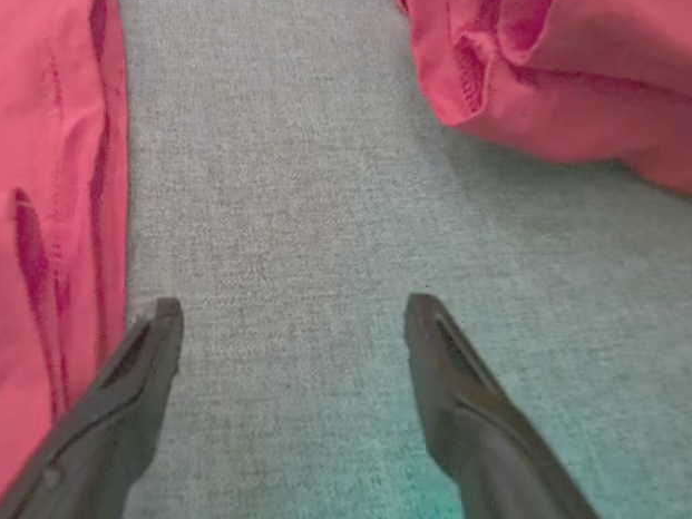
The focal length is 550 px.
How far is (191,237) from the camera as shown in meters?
0.126

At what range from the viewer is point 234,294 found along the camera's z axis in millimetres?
120

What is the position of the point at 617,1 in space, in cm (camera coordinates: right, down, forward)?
(5.5, -5.3, 11.9)

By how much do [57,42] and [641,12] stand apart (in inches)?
5.79

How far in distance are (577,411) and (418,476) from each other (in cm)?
3.8

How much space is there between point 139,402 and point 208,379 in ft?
0.102

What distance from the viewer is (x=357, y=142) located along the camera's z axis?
15.2 cm

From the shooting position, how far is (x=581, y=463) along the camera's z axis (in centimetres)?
11.4

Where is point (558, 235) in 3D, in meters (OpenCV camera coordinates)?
(0.053, -0.006, 0.145)

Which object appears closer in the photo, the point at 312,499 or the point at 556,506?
the point at 556,506

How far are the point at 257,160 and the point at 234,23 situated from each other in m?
0.062

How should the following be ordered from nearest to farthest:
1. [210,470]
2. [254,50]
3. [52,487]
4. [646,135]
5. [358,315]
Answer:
[52,487], [210,470], [358,315], [646,135], [254,50]

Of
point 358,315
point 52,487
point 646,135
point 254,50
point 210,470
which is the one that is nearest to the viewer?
point 52,487

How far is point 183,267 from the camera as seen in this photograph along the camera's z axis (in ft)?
0.398

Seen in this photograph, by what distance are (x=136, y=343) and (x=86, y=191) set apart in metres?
0.050

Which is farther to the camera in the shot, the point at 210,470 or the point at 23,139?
the point at 23,139

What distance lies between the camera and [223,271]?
0.123 m

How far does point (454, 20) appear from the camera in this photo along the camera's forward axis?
0.483ft

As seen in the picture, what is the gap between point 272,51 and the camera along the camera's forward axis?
170mm

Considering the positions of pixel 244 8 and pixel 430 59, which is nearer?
pixel 430 59

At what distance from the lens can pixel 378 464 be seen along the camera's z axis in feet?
0.349

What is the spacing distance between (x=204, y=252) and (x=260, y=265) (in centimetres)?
1.3

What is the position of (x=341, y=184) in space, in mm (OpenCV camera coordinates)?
(-1, -19, 142)
